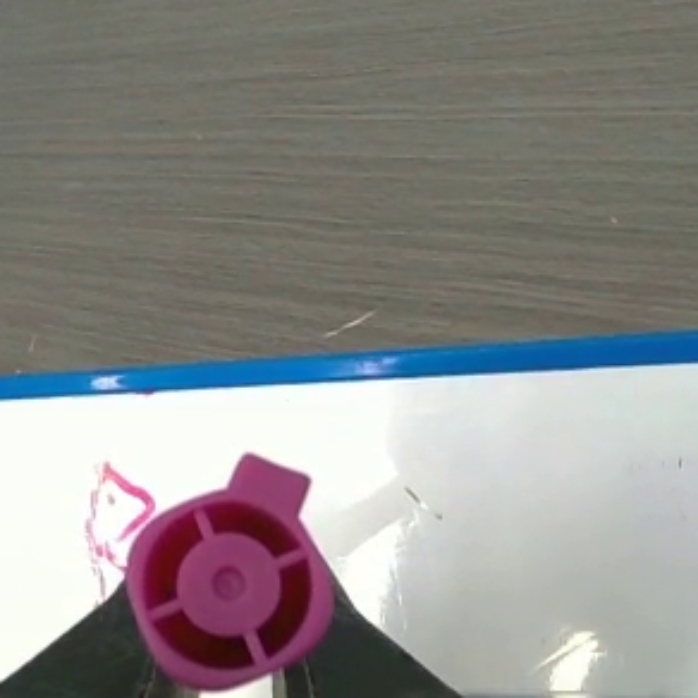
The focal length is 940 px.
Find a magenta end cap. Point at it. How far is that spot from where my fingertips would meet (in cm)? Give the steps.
Where the fingertips would meet: at (237, 554), depth ≈ 14.9 cm
Magenta end cap: at (228, 579), depth ≈ 8.6 cm
Ahead = object depth - fingertip depth = 8.6 - 14.9 = -6.3 cm
Right of the fingertips ≈ 0.0 cm
Down from the fingertips ≈ -0.5 cm
Total distance = √(ahead² + right² + down²) = √((-6.3)² + 0.0² + (-0.5)²) = 6.3 cm
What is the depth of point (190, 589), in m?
0.085
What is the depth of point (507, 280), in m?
0.365
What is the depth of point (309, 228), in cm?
43.0
